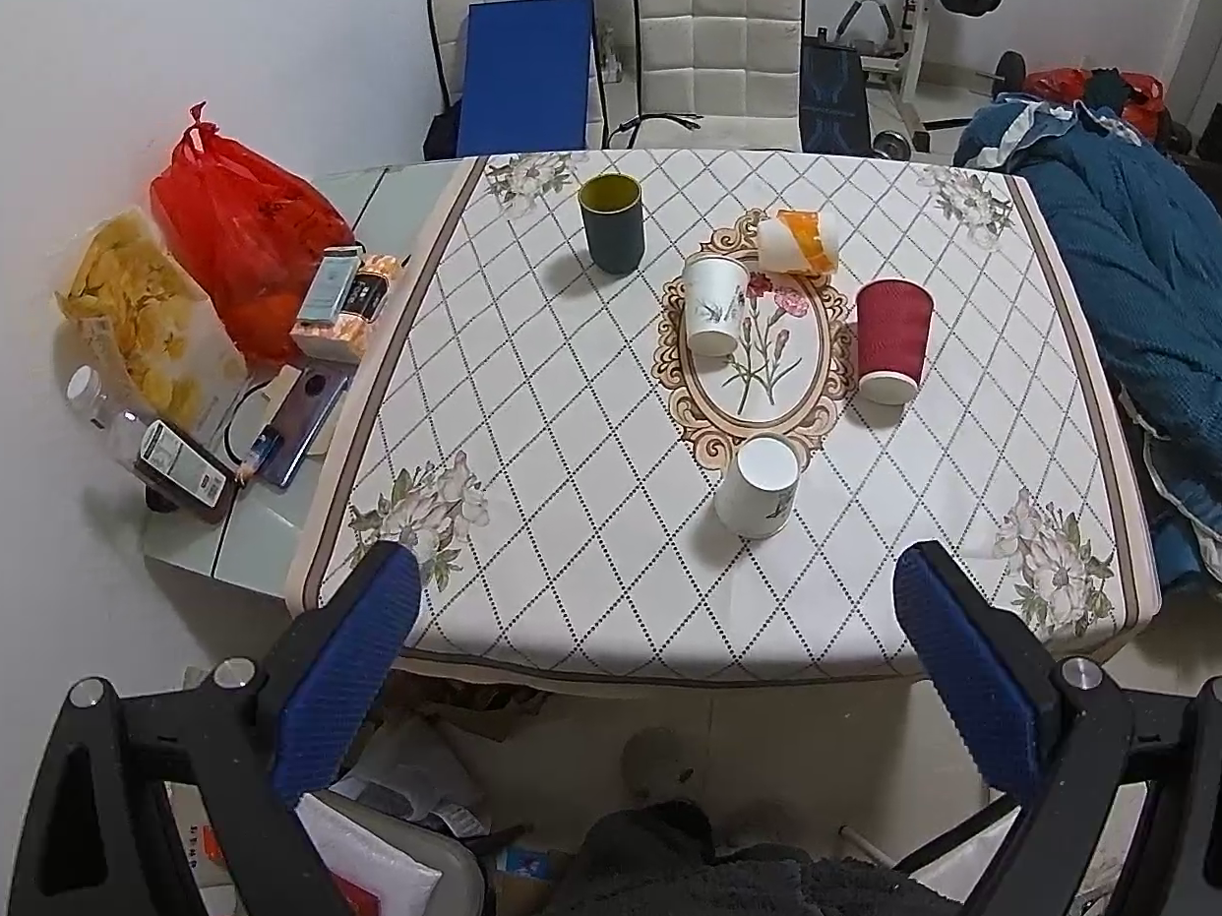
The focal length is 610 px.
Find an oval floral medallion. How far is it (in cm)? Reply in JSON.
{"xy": [783, 380], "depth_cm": 62.9}
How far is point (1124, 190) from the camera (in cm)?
131.3
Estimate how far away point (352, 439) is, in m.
0.61
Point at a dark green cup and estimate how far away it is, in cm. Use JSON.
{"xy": [613, 202], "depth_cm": 68.4}
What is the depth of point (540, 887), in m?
0.71
